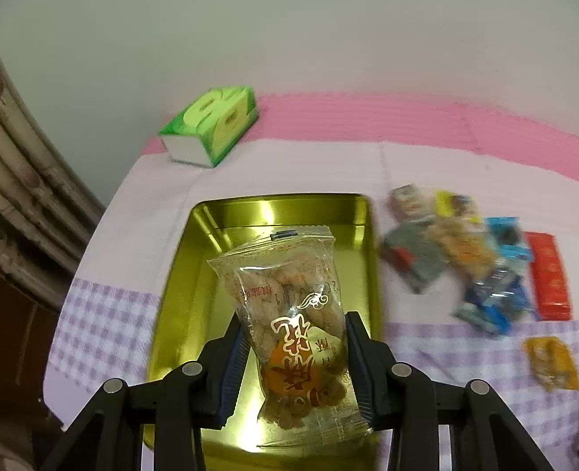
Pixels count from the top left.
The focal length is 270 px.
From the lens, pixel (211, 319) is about 24.7 cm away.
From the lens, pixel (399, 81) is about 38.8 cm away.
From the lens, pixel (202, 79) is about 44.2 cm away.
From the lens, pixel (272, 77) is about 42.9 cm away.
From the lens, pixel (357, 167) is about 33.6 cm away.
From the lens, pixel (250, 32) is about 35.6 cm away.
